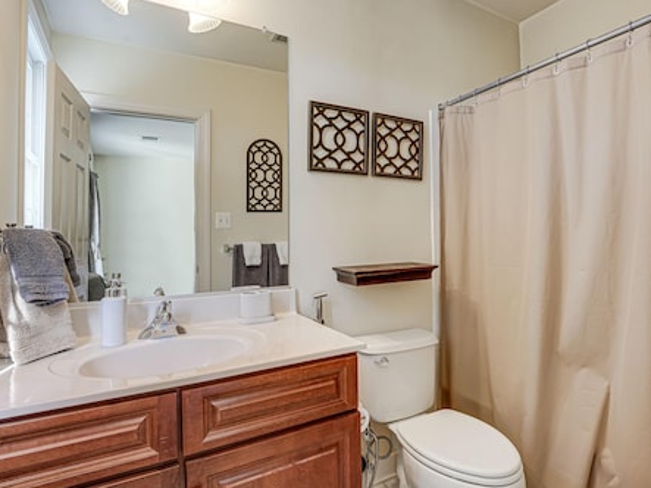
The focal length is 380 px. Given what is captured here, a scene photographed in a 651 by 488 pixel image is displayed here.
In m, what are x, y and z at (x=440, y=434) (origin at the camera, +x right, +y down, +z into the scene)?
(0.44, 0.71, 1.42)

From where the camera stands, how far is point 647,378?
1156mm

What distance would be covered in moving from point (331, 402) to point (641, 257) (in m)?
1.09

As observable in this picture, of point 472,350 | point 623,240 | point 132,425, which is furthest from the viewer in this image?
point 472,350

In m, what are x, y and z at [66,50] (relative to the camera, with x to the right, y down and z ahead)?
(-0.83, -0.63, 1.29)

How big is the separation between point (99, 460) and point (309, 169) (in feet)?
3.79

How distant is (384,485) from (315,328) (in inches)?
39.5

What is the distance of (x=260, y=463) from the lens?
40.1 inches

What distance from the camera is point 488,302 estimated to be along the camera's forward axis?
171 cm

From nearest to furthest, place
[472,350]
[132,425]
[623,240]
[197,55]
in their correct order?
[132,425] < [623,240] < [197,55] < [472,350]

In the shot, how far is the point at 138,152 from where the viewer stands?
1413mm

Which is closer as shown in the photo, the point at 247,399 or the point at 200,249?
the point at 247,399

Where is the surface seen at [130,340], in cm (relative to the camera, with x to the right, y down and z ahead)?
(-60, 30, 126)

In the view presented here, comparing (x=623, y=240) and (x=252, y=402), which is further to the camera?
(x=623, y=240)

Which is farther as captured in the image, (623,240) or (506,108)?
(506,108)

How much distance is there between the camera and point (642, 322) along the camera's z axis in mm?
1159

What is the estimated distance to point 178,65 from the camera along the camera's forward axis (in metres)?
1.43

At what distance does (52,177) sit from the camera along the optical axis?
1297mm

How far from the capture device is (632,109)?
3.92ft

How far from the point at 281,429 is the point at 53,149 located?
1134 millimetres

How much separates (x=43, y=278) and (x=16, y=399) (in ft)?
1.19

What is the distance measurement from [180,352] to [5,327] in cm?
43

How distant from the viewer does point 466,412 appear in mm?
1858
